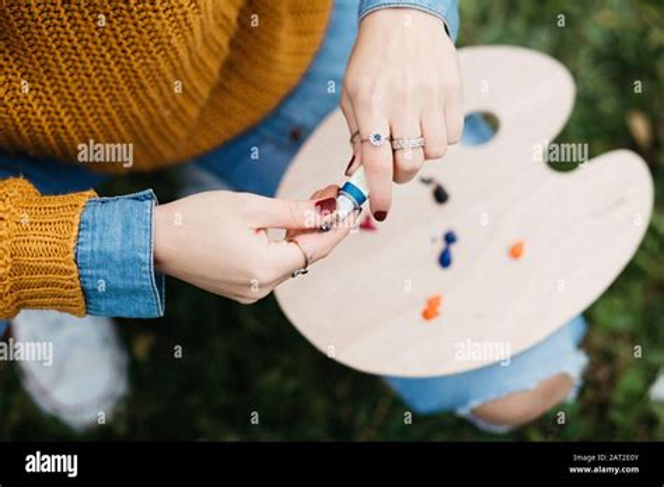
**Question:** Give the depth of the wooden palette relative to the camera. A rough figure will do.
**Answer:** 1008 mm.

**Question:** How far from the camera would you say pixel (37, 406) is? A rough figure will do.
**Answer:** 1313 mm.

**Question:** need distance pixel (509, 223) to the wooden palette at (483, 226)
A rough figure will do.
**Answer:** 23 mm.

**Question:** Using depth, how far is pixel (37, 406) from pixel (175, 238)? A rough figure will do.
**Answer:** 592 mm.

